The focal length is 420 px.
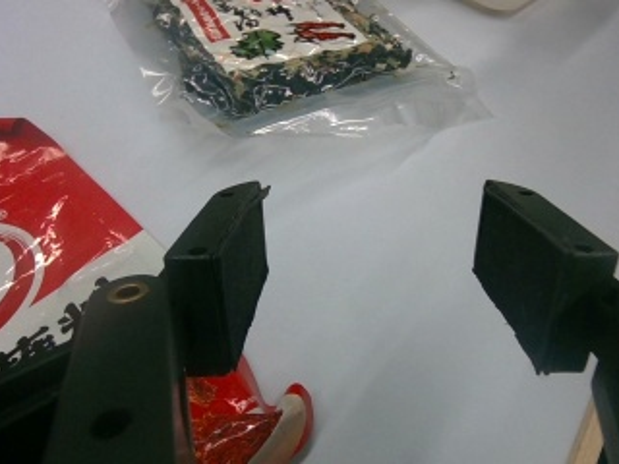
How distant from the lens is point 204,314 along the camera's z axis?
81mm

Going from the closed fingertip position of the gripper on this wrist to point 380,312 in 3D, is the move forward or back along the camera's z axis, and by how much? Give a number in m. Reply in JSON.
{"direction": "forward", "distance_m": 0.067}

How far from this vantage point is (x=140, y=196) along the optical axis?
20.8 centimetres

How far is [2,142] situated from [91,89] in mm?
61

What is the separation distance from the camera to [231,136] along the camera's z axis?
21.8cm

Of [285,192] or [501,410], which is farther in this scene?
[285,192]

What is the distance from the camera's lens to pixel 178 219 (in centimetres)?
20.0

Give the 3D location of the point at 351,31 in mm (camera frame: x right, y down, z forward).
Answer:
(28, -134, 278)

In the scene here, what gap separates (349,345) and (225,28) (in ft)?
0.692

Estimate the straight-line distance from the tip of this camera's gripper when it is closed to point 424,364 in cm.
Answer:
8.5

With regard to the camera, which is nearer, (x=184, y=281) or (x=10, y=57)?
(x=184, y=281)

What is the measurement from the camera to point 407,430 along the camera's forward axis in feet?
0.484

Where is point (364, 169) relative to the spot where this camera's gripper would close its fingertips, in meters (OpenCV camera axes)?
(0.015, -0.029, 0.115)

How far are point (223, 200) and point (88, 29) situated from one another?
10.37 inches

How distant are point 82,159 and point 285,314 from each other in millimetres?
135

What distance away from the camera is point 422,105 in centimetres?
24.5

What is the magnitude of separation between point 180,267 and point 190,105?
0.552ft

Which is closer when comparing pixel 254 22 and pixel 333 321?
pixel 333 321

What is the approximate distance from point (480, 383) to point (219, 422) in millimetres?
97

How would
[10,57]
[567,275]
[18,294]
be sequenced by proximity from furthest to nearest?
[10,57] → [18,294] → [567,275]

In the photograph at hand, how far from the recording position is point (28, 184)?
0.206m

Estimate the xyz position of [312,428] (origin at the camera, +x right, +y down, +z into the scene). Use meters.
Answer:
(0.001, 0.069, 0.147)

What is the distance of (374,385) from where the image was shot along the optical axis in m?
0.156

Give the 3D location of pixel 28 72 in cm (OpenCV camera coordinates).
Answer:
(-16.6, -9.5, 26.3)

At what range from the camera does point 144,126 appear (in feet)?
0.779

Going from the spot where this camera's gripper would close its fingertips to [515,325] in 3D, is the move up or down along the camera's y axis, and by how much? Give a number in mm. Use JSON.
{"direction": "down", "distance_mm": 26}

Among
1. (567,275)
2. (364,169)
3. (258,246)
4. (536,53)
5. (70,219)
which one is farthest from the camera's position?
(536,53)
